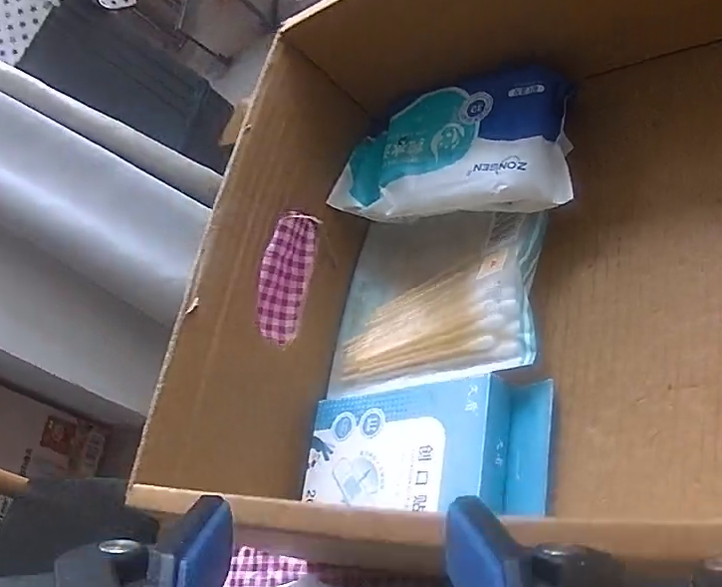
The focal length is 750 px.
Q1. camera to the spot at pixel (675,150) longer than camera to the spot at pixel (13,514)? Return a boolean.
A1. False

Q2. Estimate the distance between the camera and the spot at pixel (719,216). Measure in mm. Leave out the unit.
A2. 321

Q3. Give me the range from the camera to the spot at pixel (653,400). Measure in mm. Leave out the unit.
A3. 306

